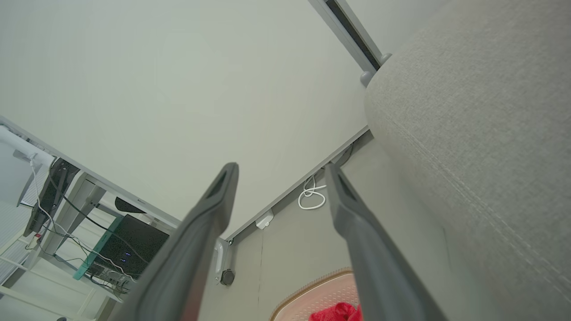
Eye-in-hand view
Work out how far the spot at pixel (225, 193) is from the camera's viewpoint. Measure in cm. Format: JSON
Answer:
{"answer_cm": 8.6}
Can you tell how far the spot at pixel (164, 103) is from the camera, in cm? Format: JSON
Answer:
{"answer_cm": 70.7}
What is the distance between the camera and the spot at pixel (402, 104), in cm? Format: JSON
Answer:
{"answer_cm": 30.5}
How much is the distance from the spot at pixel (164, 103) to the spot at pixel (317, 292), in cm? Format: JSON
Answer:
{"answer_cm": 70.4}
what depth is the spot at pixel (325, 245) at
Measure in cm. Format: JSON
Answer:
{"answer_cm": 70.6}
